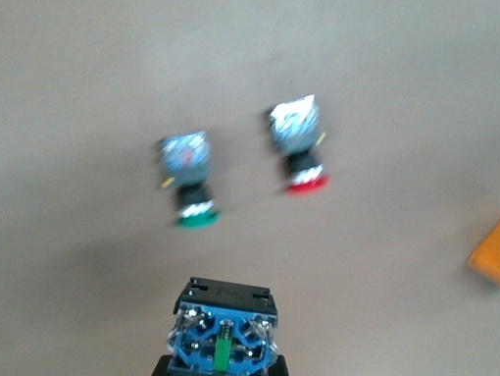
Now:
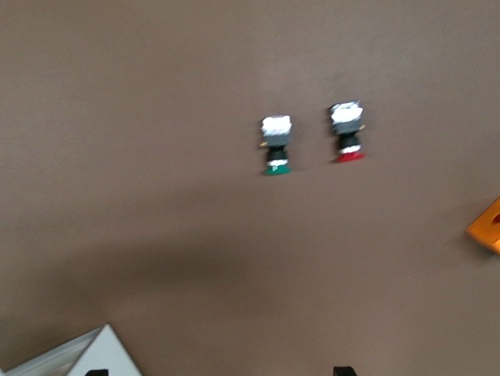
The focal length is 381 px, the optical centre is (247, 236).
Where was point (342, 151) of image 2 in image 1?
[295, 177]
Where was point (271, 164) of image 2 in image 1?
[185, 214]
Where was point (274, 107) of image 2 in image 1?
[177, 117]
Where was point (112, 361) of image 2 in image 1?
out of view
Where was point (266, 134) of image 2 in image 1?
[170, 166]
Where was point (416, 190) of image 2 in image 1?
[402, 217]
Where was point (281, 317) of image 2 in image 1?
out of view
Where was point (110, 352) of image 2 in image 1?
out of view
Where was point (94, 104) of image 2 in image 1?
out of view
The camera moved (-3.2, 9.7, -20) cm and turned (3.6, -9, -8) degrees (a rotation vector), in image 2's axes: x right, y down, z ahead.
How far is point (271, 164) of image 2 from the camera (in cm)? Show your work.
Match in image 1: (185, 214)
Lens distortion: small
Without the rotation = (185, 214) rotated by (-3.6, 9, 8) degrees = (247, 234)
Parallax in y = 234 - 164 = 70 px
Pixels from centre = 234 - 236 = -2 px
Depth = (focal length * move down - pixels from centre * move ahead) / parallax = (381 * 9.7 - (-2) * (-20)) / 70 = (3695.7 - 40) / 70 = 3655.7 / 70 = 52.2 cm
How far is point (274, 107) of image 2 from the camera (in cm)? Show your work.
Match in image 1: (177, 117)
Lens distortion: small
Without the rotation = (177, 117) rotated by (-3.6, 9, 8) degrees = (253, 140)
Parallax in y = 140 - 107 = 33 px
Pixels from centre = 140 - 236 = -96 px
Depth = (focal length * move down - pixels from centre * move ahead) / parallax = (381 * 9.7 - (-96) * (-20)) / 33 = (3695.7 - 1920) / 33 = 1775.7 / 33 = 53.8 cm
